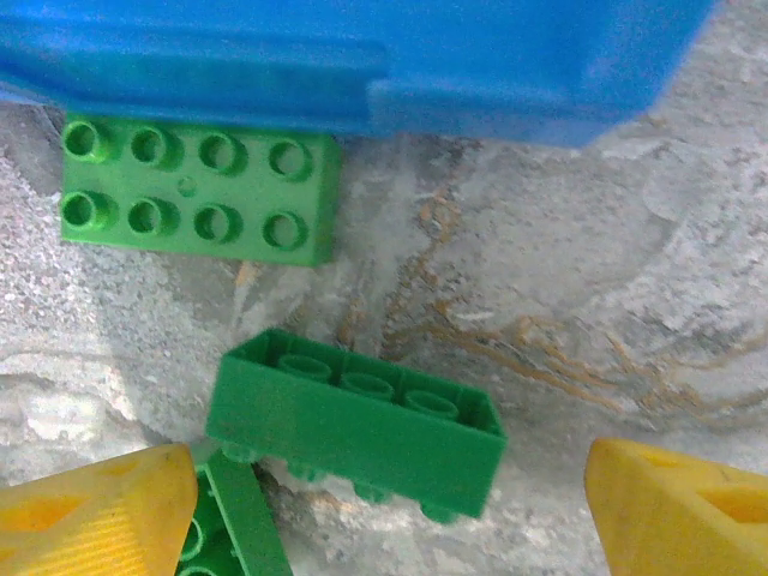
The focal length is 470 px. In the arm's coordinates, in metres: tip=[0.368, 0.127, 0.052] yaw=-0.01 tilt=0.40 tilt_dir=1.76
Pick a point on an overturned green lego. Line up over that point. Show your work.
Overturned green lego: pixel (354, 420)
Where the gripper would land: (392, 454)
Error right in the image ~ -0.008 m
Error up in the image ~ 0.007 m
Image right, in the arm's axes = (cos(yaw), sin(yaw)) = (cos(-0.01), sin(-0.01)) = (1.000, -0.010)
Image up, in the arm's axes = (-sin(yaw), cos(yaw)) = (0.010, 1.000)
Move = error right * image right + error up * image up = -0.008 * (1.000, -0.010) + 0.007 * (0.010, 1.000) = (-0.008, 0.007) m
Goal = tip + move = (0.368, 0.127) + (-0.008, 0.007) = (0.360, 0.134) m
Length of the move = sqrt((-0.008)**2 + 0.007**2) = 0.011 m
Lined up before moving (within 0.02 m)? 0.011 < 0.02, so yes
